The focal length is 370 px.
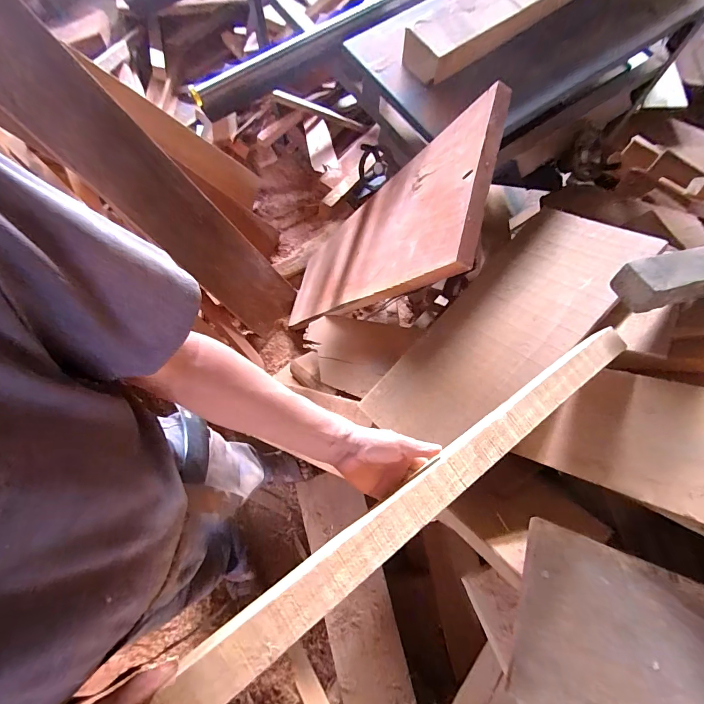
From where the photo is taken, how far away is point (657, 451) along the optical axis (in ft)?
1.877

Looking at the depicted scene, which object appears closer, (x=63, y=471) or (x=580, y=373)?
(x=63, y=471)

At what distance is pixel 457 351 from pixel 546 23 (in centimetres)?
80.2

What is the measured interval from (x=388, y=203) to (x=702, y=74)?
2.065 meters

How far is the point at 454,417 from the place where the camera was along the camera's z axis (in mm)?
716

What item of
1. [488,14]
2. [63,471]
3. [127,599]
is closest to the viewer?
[63,471]

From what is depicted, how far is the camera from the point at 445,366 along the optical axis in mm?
756

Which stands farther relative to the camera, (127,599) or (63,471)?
(127,599)

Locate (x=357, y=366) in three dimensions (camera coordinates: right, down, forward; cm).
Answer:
(1.4, 3.6, 94.7)

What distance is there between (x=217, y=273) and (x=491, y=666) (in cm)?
135.0

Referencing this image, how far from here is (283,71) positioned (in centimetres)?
95.7

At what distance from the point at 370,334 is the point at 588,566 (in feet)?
2.025

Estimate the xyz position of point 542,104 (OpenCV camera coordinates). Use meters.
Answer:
(0.409, -0.531, 0.799)

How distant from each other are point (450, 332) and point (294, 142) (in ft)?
4.188

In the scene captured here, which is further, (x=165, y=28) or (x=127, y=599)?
(x=165, y=28)

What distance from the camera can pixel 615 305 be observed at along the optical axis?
2.206 ft

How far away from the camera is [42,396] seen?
22.0cm

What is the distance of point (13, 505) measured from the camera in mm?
210

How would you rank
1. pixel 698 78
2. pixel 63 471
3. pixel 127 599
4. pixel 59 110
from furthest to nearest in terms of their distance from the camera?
pixel 698 78 → pixel 59 110 → pixel 127 599 → pixel 63 471

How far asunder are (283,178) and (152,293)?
5.464 feet

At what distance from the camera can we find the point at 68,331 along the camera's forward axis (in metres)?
0.239

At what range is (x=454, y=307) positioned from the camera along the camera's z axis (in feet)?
2.742

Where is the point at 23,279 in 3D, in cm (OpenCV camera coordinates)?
(-16.6, -3.7, 18.8)
